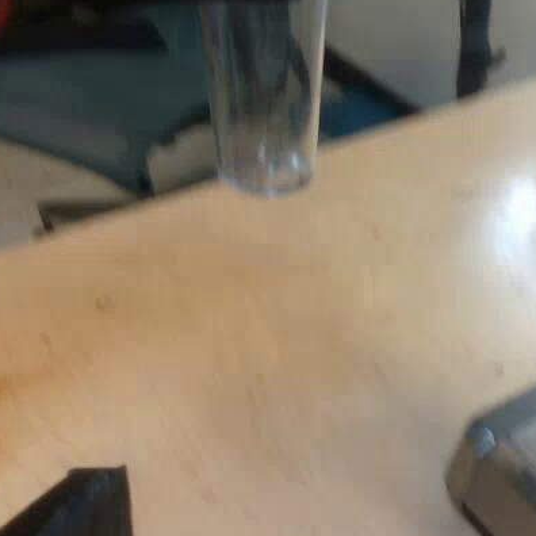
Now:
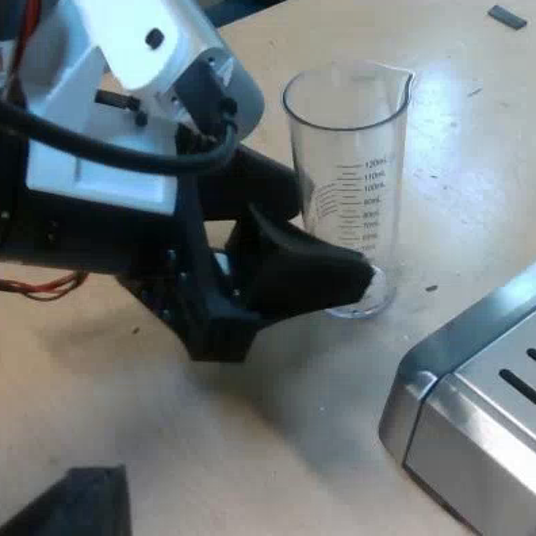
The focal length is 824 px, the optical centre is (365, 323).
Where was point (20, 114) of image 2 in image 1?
moved
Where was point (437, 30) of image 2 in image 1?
[529, 153]
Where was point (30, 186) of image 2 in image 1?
moved
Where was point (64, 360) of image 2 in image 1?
[203, 387]
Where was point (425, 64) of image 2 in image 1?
[515, 181]
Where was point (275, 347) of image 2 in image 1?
[368, 398]
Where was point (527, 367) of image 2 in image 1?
out of view
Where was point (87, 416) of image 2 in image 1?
[218, 432]
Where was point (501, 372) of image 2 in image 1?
out of view
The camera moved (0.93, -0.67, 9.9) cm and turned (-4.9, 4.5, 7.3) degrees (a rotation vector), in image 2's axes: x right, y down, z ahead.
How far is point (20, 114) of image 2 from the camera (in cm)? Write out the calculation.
Match in image 1: it moved, so can't triangulate
Estimated depth ≈ 19.6 cm
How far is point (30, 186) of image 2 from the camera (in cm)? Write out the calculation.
Match in image 1: it moved, so can't triangulate
Estimated depth ≈ 26.2 cm
